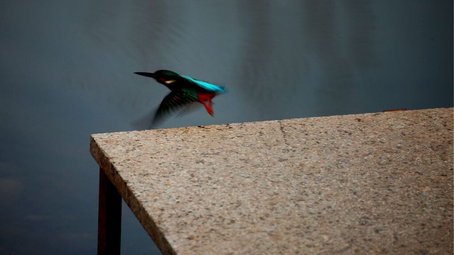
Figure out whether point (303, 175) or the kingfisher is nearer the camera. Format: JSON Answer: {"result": "point (303, 175)"}
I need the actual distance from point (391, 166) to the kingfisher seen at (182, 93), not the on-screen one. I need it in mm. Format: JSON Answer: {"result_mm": 376}
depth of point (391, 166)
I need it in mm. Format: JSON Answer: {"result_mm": 1080}
